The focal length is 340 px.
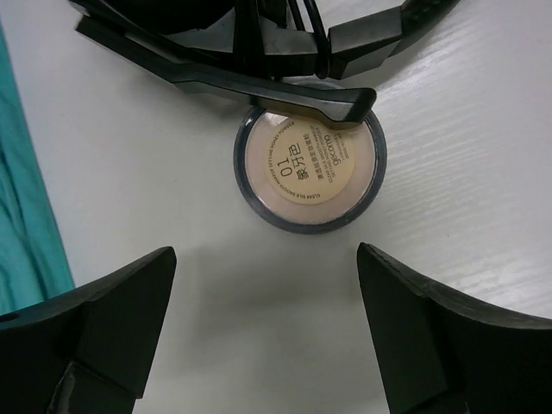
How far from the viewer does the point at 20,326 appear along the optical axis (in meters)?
0.066

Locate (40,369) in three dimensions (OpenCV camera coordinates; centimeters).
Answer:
(-4.7, 3.1, 6.6)

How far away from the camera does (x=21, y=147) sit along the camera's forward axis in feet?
0.592

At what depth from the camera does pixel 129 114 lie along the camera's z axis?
0.175m

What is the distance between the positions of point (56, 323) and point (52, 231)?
140mm

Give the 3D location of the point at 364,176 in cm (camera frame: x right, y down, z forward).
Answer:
(3.5, -1.3, 13.7)

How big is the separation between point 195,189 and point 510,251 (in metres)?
0.155

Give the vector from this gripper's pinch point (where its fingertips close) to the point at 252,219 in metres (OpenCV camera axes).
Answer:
(-0.008, -0.014, 0.024)

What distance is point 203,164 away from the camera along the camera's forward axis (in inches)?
6.80

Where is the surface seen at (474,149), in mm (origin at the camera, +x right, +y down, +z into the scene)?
(90, -27, 154)

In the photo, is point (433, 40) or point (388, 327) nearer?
point (388, 327)

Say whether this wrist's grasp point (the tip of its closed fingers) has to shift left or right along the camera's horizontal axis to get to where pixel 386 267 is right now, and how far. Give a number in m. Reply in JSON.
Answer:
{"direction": "right", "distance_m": 0.041}

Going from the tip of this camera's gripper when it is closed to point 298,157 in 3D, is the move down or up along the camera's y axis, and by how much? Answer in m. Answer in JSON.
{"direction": "up", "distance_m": 0.040}

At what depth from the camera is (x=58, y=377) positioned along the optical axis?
0.234ft

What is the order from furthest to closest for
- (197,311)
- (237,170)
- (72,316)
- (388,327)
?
(197,311) → (237,170) → (388,327) → (72,316)

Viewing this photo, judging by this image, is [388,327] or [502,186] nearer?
[388,327]

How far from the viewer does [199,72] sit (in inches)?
4.68

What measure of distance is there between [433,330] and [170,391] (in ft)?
0.556

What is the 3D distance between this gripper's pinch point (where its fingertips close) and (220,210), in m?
0.040

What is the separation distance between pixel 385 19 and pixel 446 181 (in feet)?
0.259

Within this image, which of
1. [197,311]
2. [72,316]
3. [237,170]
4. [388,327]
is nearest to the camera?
[72,316]

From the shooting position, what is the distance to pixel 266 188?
14.2cm

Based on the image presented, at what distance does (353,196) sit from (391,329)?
0.175 ft

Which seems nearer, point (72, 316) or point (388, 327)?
point (72, 316)

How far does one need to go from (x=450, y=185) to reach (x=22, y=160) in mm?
219

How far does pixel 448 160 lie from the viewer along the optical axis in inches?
6.15

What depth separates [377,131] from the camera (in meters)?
0.133
